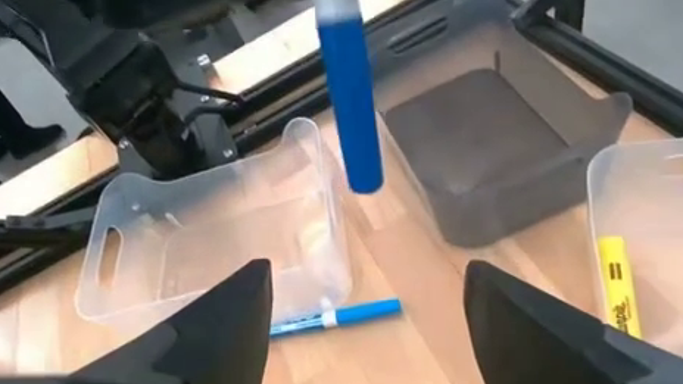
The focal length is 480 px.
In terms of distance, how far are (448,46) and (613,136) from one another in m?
0.196

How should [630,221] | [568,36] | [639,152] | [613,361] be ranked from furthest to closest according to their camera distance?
[568,36]
[630,221]
[639,152]
[613,361]

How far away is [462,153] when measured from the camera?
0.416 m

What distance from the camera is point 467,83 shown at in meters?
0.464

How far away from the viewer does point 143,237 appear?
438 millimetres

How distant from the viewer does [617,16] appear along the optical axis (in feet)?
5.439

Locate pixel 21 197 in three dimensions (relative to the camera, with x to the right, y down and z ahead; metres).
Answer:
(-0.396, 0.007, 0.573)

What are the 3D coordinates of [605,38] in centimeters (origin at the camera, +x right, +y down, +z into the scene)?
(87.0, -50.4, 161.1)

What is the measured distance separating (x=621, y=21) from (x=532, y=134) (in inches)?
60.95

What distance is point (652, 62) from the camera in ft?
4.889

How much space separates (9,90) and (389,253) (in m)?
2.604

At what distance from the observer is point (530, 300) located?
0.083 metres

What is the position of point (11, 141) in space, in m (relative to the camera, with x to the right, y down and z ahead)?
(-1.452, -0.220, 2.042)

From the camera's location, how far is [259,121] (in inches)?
19.59

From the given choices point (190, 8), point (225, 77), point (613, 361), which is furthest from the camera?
point (225, 77)

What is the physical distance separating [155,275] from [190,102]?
185 mm

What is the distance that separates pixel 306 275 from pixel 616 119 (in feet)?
0.721

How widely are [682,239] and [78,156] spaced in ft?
2.047

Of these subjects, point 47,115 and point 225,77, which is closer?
point 225,77

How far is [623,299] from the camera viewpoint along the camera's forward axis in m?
0.288

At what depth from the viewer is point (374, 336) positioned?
34.0cm

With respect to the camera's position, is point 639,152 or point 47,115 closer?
point 639,152
